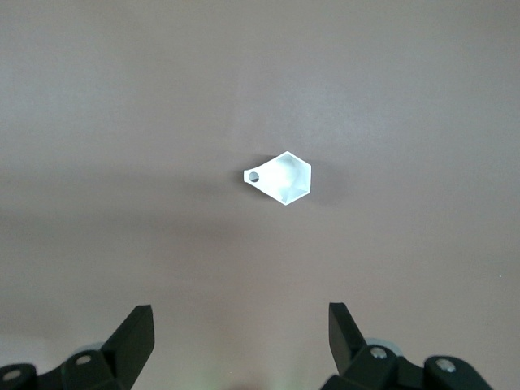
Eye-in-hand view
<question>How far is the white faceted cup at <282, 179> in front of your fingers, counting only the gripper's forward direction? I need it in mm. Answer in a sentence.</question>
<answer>Counting only the direction the gripper points, the white faceted cup at <282, 179> is ahead of the jaw tips by 440 millimetres.</answer>
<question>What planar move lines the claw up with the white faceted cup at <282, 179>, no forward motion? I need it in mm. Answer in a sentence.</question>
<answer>To line the gripper up with the white faceted cup at <282, 179>, it should move 53 millimetres right and 40 millimetres up.</answer>
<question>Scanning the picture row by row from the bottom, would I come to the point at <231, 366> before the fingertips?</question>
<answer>Yes.</answer>
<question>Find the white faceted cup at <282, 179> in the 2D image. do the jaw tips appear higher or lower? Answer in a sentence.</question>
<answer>The jaw tips are lower in the 2D image.</answer>
